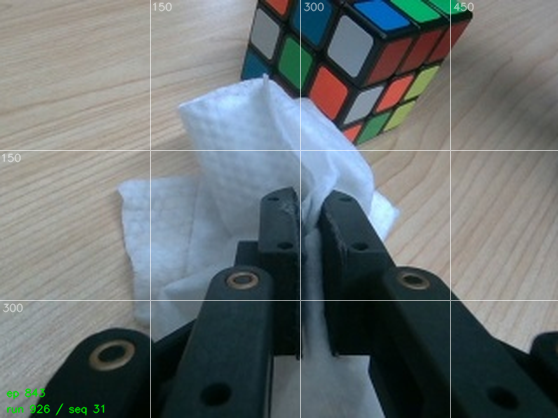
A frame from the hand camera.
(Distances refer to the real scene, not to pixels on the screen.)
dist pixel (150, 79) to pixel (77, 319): 4.0 inches
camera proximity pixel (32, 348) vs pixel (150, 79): pixel (32, 348)
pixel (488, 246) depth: 6.0 inches
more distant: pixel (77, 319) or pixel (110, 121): pixel (110, 121)
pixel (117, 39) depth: 6.6 inches
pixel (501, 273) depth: 5.8 inches
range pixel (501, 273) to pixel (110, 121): 6.3 inches
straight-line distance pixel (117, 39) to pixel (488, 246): 7.1 inches
